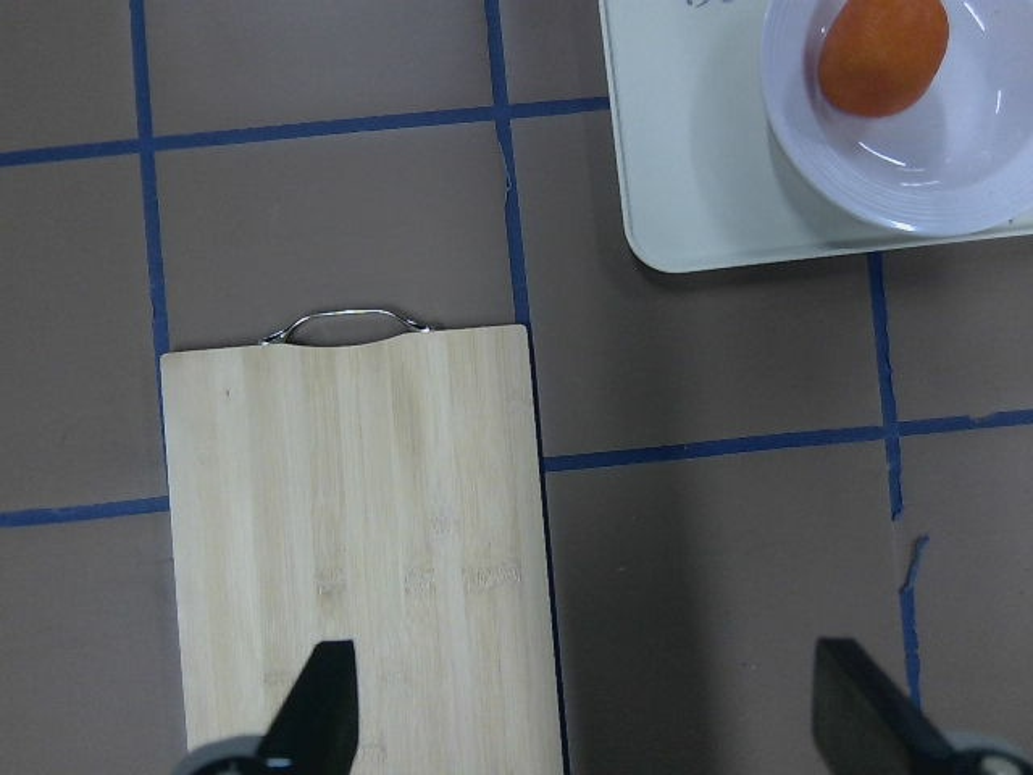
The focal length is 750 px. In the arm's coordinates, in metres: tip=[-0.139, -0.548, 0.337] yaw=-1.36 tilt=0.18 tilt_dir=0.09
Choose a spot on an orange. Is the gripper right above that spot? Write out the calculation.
Orange: at (883, 47)
Spot straight below the gripper: (534, 508)
Gap right in the image: about 0.209 m
Gap up in the image: about 0.271 m
Image right, in the arm's axes = (cos(yaw), sin(yaw)) = (cos(-1.36), sin(-1.36)) = (0.209, -0.978)
Image up, in the arm's axes = (-sin(yaw), cos(yaw)) = (0.978, 0.209)
Move = gap right * image right + gap up * image up = 0.209 * (0.209, -0.978) + 0.271 * (0.978, 0.209) = (0.309, -0.148) m
New position = tip + move = (-0.139, -0.548) + (0.309, -0.148) = (0.170, -0.696) m
Distance to move = sqrt(0.309^2 + (-0.148)^2) = 0.343 m
Lined up (within 0.02 m)? 0.343 >= 0.02, so no
